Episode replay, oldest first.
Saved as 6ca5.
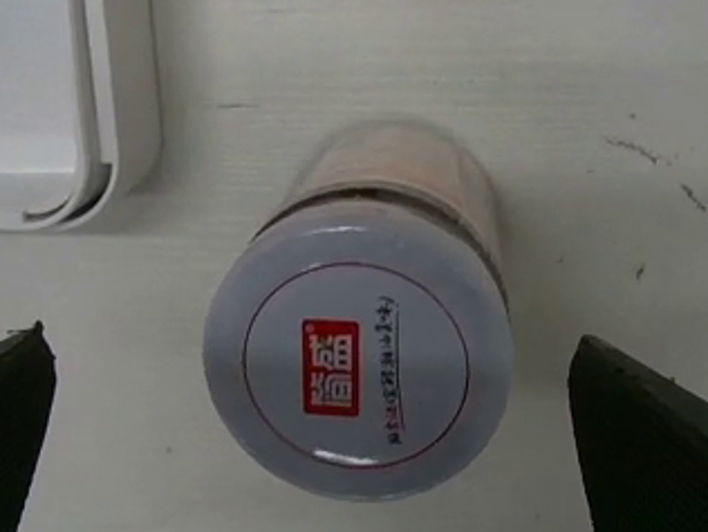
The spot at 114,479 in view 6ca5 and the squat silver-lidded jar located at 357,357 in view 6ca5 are 0.17m apart.
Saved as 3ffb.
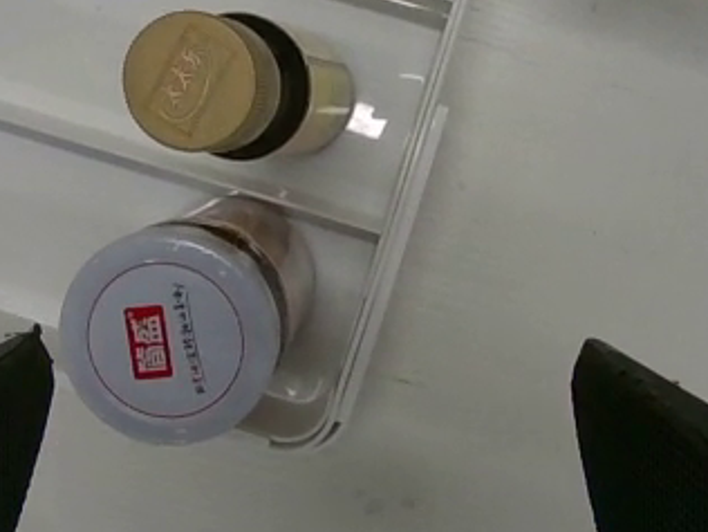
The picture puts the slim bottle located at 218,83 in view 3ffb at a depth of 0.17m.
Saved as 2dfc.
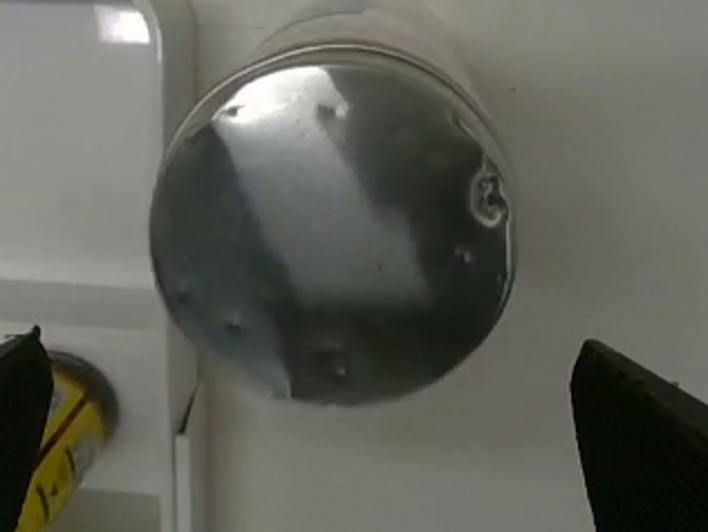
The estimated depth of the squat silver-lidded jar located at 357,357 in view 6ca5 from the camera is 0.17m.
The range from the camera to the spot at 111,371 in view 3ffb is 0.24m.
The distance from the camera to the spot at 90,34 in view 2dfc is 0.26m.
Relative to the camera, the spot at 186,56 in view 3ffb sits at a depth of 0.17m.
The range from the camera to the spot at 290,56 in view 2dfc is 0.13m.
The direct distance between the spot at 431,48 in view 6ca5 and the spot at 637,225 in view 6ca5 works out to 0.08m.
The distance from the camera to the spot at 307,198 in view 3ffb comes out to 0.33m.
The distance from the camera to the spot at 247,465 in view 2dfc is 0.32m.
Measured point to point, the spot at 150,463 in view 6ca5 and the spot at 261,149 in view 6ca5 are 0.12m apart.
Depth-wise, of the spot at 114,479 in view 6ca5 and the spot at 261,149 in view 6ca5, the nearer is the spot at 261,149 in view 6ca5.
